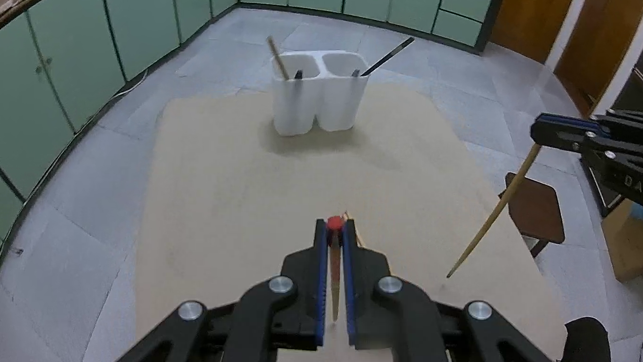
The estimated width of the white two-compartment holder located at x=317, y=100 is 5.6 inches.
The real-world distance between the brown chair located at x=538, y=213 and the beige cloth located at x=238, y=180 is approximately 36.2 inches.
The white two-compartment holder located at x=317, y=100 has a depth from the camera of 17.7 inches.
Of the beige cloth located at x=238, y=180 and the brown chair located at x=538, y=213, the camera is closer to the beige cloth.
